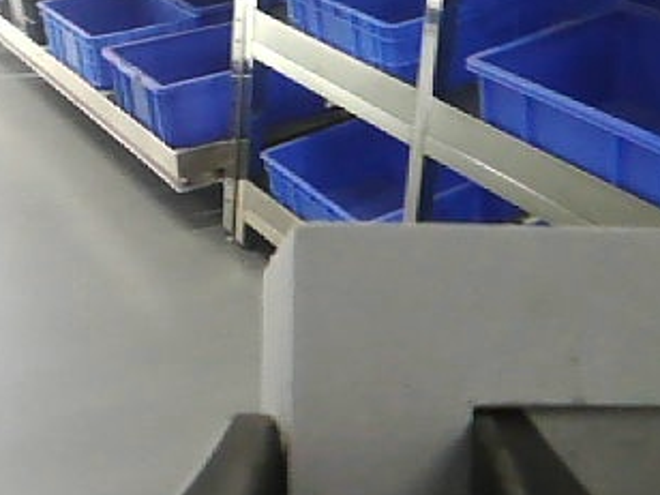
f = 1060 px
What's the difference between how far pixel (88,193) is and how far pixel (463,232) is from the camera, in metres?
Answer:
2.66
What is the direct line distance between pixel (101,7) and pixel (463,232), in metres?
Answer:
3.19
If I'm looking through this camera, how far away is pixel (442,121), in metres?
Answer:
1.81
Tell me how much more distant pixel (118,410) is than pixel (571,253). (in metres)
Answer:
1.79
